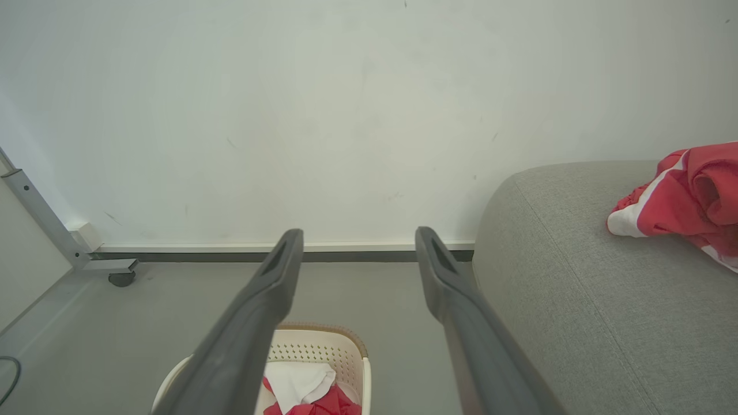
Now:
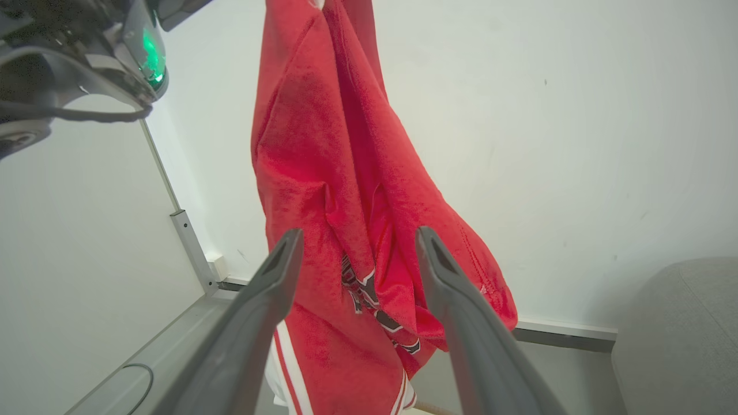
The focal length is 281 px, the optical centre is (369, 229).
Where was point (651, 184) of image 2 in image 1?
[497, 109]
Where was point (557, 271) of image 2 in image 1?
[430, 195]
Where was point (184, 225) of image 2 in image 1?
[25, 187]
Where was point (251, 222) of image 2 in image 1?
[115, 177]
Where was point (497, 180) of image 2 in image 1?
[372, 110]
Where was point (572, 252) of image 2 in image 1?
[441, 176]
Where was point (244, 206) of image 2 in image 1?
[101, 157]
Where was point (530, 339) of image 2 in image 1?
[416, 259]
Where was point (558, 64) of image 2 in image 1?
out of view
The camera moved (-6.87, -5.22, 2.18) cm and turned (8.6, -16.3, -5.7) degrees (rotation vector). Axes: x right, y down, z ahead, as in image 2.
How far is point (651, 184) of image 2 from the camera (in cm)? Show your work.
In image 1: (497, 109)
Lens distortion: too large to triangulate
Depth by eye ≈ 49.3 cm
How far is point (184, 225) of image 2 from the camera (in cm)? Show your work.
In image 1: (25, 187)
Lens distortion: too large to triangulate
Depth by eye ≈ 90.2 cm
